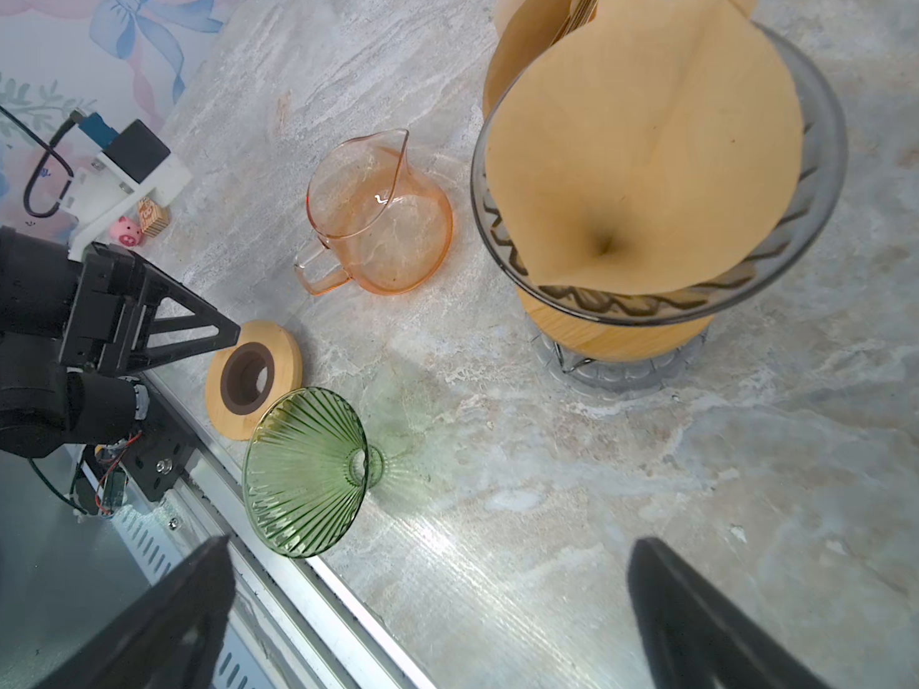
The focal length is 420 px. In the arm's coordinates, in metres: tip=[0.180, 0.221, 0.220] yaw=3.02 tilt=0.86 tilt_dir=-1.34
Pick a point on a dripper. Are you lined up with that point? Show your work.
Dripper: pixel (818, 163)
Spot straight below the gripper: (546, 501)
Error right in the image ≈ 0.106 m
Error up in the image ≈ 0.097 m
Image right, in the arm's axes = (cos(yaw), sin(yaw)) = (cos(3.02), sin(3.02)) = (-0.993, 0.121)
Image up, in the arm's axes = (-sin(yaw), cos(yaw)) = (-0.121, -0.993)
Move = error right · image right + error up · image up = 0.106 · (-0.993, 0.121) + 0.097 · (-0.121, -0.993) = (-0.117, -0.083) m
Target = tip + move = (0.180, 0.221) + (-0.117, -0.083) = (0.063, 0.138) m
Distance to move = √((-0.117)² + (-0.083)²) = 0.143 m
Lined up (within 0.02 m)? 0.143 ≥ 0.02, so no
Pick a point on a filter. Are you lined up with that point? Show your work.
Filter: pixel (643, 141)
Spot straight below the gripper: (546, 501)
Error right in the image ≈ 0.069 m
Error up in the image ≈ 0.136 m
Image right, in the arm's axes = (cos(yaw), sin(yaw)) = (cos(3.02), sin(3.02)) = (-0.993, 0.121)
Image up, in the arm's axes = (-sin(yaw), cos(yaw)) = (-0.121, -0.993)
Move = error right · image right + error up · image up = 0.069 · (-0.993, 0.121) + 0.136 · (-0.121, -0.993) = (-0.085, -0.127) m
Target = tip + move = (0.180, 0.221) + (-0.085, -0.127) = (0.095, 0.094) m
Distance to move = √((-0.085)² + (-0.127)²) = 0.153 m
Lined up (within 0.02 m)? 0.153 ≥ 0.02, so no
